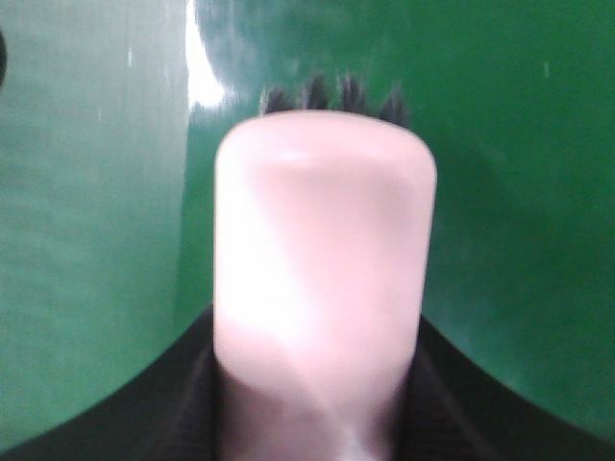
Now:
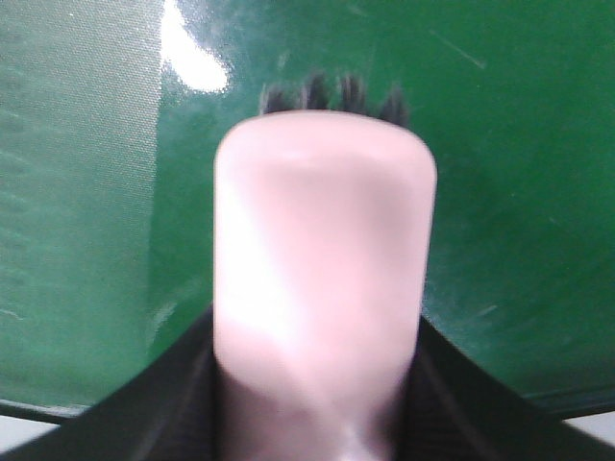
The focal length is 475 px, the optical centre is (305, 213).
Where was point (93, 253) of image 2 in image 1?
[119, 324]
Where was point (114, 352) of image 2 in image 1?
hidden
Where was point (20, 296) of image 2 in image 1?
[48, 364]
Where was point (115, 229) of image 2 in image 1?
[140, 301]
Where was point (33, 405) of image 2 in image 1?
out of view
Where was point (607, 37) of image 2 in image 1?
out of view
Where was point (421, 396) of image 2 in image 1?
on the gripper
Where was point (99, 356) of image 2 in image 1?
hidden
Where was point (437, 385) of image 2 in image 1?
on the gripper
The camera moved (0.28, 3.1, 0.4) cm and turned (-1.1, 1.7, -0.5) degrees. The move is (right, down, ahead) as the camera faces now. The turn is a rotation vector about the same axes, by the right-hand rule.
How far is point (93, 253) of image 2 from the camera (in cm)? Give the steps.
In image 1: (119, 324)
Lens distortion: small
Corrected for the turn = (119, 324) rotated by (1.1, -1.7, 0.5) degrees = (102, 314)
Shift in y = 314 - 253 = 61 px
Pixels from centre = 314 - 213 = 101 px
Depth = (focal length × move down - pixels from centre × move ahead) / shift = (475 × 3.1 - 101 × 0.4) / 61 = (1472.5 - 40.4) / 61 = 1432.1 / 61 = 23.5 cm
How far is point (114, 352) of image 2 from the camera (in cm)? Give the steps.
In image 1: hidden, so can't triangulate
Estimated depth ≈ 25.2 cm
